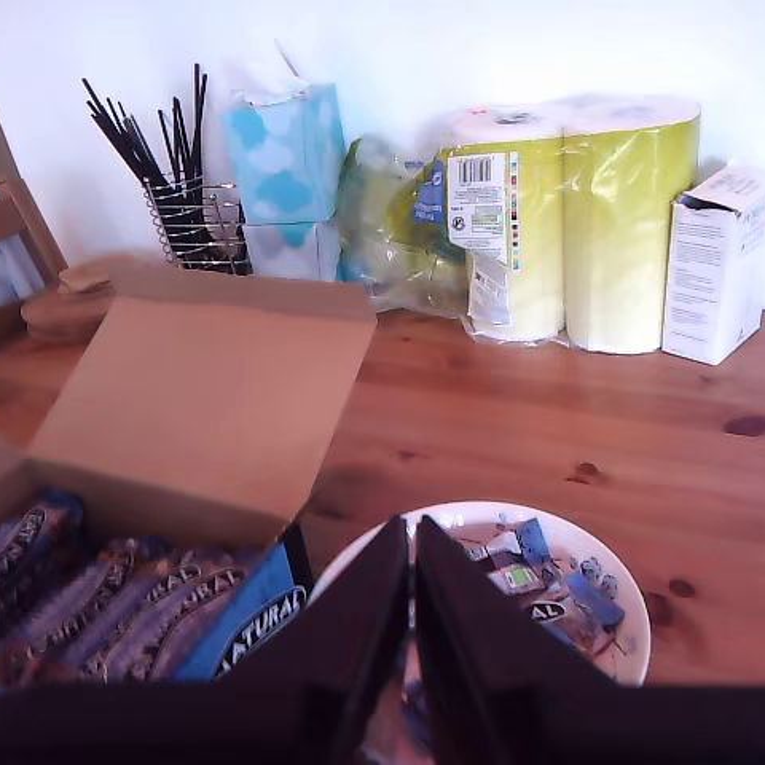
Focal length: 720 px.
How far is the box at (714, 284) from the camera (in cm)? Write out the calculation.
Physical span ≈ 17.8 cm
Opposite edges: (703, 363), (731, 166)
Span in the image = √((731 - 703)² + (363 - 166)²) = 199 px
Distance = focal length × physical span / span in the image = 720 × 17.8 / 199 = 64.4 cm
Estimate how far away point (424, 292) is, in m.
0.799
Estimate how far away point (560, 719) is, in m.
0.054
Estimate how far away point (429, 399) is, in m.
0.680
